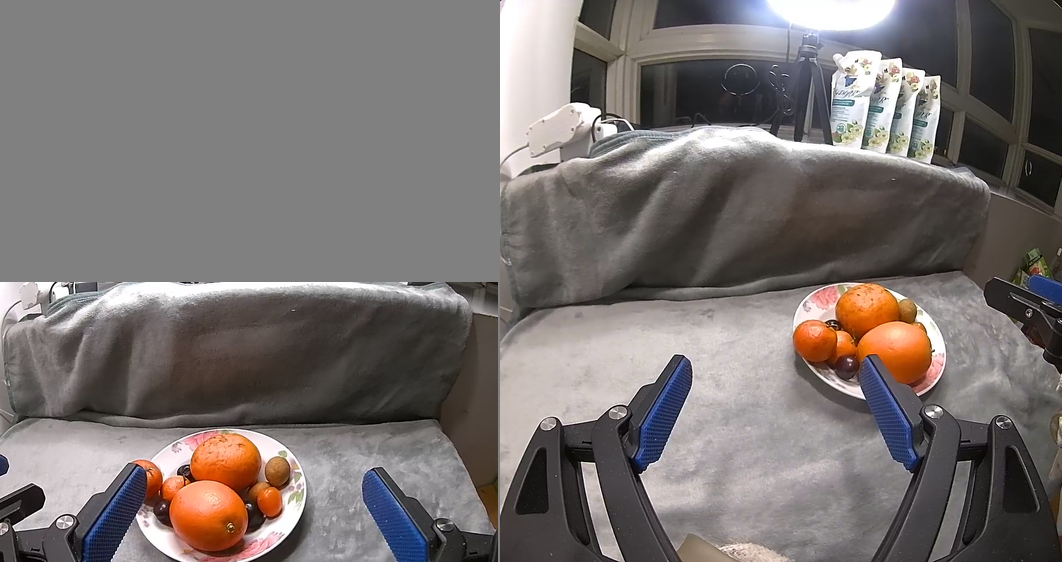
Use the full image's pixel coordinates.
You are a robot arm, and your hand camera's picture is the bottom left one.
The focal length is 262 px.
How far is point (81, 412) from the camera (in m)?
0.406
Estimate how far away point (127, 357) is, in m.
0.350
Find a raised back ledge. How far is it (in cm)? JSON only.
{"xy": [234, 355], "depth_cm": 32.8}
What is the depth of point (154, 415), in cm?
39.8
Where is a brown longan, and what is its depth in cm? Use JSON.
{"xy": [275, 470], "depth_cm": 25.5}
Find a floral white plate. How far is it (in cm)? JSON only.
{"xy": [284, 532], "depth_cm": 20.5}
